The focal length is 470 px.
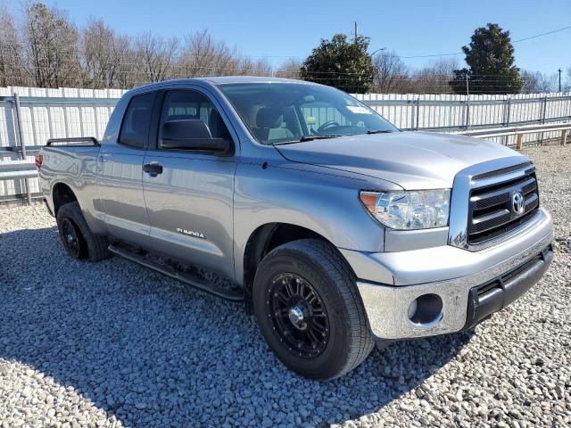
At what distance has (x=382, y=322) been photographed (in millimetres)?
2557

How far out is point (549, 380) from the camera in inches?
115

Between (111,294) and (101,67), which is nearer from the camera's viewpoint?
(111,294)

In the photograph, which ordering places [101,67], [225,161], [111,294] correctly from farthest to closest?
[101,67] > [111,294] > [225,161]

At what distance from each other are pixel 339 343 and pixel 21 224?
6896mm

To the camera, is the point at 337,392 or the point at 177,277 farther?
the point at 177,277

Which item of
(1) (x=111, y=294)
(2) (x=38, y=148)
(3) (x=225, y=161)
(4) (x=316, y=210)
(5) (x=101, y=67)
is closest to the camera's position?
(4) (x=316, y=210)

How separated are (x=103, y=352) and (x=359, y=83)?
22.9m

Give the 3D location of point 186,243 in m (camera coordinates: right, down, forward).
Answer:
(-0.80, 0.24, 3.82)

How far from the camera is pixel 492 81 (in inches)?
1630

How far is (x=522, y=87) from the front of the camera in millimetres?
43094

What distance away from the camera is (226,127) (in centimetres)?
351

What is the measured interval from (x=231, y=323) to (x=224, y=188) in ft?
3.98

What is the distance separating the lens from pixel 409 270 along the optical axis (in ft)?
8.05

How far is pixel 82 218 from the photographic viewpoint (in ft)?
17.5

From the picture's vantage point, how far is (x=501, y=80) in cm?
4072

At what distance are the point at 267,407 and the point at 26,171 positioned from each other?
24.8 ft

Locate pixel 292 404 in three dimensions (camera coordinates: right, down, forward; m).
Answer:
(0.04, 1.14, 2.82)

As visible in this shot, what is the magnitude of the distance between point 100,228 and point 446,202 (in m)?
3.85

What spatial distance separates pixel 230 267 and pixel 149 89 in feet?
6.70

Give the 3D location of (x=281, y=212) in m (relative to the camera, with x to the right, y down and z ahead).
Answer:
(-0.03, -0.01, 2.95)

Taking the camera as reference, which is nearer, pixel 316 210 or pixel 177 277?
pixel 316 210

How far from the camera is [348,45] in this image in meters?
23.9
